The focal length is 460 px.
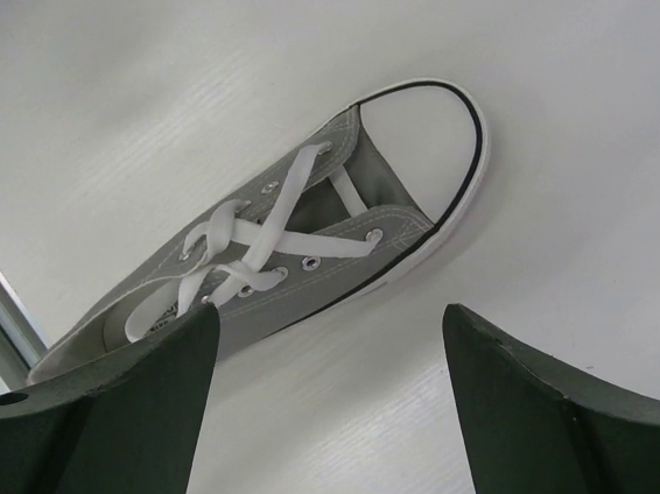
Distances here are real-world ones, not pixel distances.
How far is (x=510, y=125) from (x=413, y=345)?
13.7 centimetres

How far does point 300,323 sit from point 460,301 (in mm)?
94

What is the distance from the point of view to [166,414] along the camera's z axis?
0.338 ft

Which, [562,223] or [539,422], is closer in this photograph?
[539,422]

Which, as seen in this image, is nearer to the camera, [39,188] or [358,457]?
[358,457]

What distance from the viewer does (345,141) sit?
218mm

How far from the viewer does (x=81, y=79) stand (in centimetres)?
29.2

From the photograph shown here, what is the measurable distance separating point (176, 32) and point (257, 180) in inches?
4.99

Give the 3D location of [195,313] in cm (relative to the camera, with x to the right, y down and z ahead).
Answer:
(-3.8, 1.9, 13.0)

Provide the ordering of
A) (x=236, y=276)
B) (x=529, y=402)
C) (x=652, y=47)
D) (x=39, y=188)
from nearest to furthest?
(x=529, y=402) → (x=236, y=276) → (x=652, y=47) → (x=39, y=188)

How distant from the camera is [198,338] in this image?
0.126 meters

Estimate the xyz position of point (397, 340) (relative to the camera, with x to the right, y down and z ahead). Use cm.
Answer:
(3.9, 5.5, 26.4)

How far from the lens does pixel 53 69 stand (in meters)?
0.294

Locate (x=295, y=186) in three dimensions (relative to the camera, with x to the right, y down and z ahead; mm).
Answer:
(-15, -26, 199)

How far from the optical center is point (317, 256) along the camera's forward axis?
0.682 ft

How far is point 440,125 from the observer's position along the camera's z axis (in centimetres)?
22.4

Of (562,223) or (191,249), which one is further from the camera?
(562,223)

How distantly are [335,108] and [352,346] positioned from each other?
0.140 metres

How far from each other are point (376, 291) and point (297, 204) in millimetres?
81

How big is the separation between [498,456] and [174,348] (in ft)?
0.253

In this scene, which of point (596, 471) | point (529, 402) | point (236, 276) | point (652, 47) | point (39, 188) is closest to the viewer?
point (596, 471)

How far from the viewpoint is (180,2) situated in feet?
0.927

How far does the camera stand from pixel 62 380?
0.086 meters
